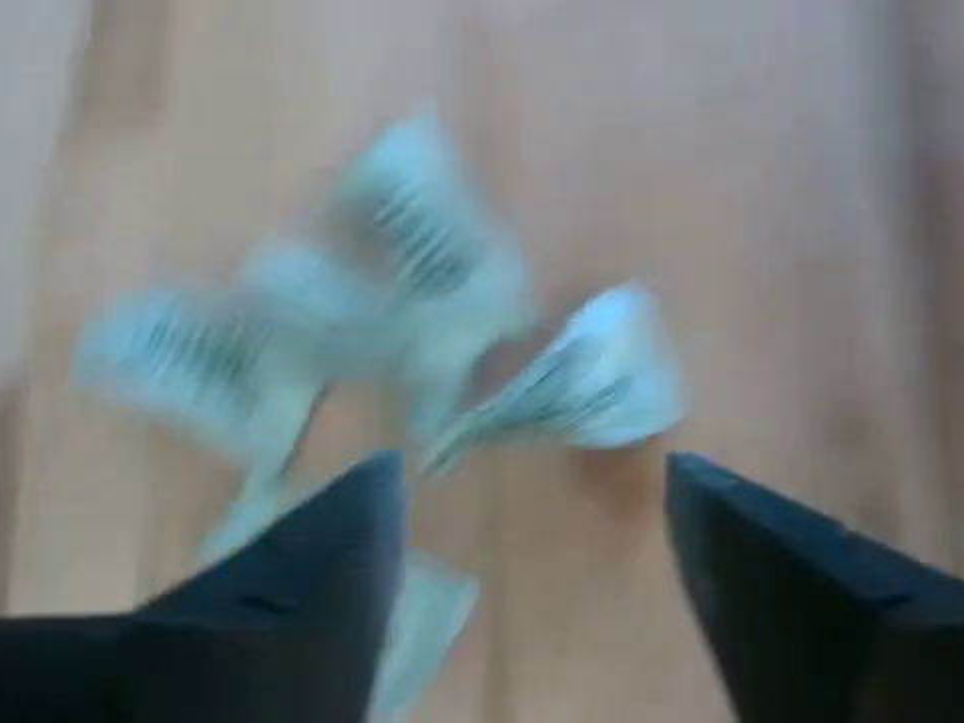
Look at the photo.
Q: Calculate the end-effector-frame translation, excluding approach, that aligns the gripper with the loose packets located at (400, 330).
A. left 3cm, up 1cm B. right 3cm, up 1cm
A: A
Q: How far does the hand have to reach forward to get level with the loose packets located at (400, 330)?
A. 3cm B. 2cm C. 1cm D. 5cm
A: D
